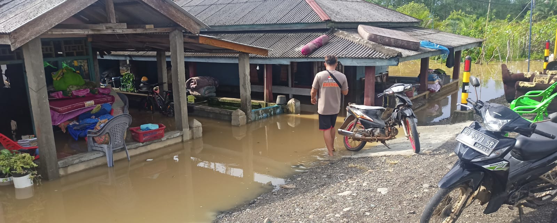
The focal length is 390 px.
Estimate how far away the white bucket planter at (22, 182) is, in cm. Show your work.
Endpoints: (13, 183), (32, 180)
True size ≈ 31.9 cm
Apparent size = √((32 - 13)² + (183 - 180)²) = 19 px
Distance from the camera = focal length · true size / apparent size = 390 · 31.9 / 19 = 654.8 cm
